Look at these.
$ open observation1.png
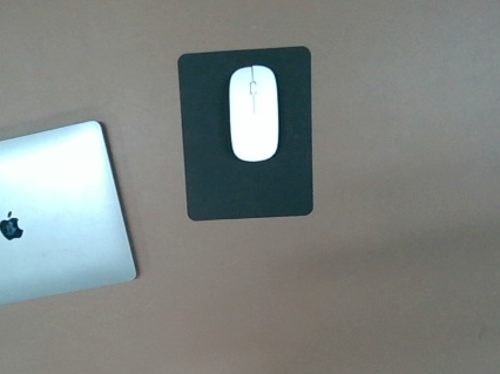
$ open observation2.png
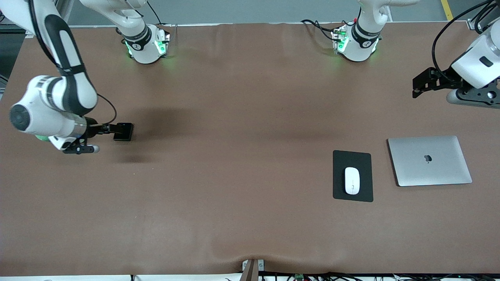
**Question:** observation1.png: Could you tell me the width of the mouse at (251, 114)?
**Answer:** around 6.0cm

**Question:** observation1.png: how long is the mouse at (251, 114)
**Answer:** around 11.3cm

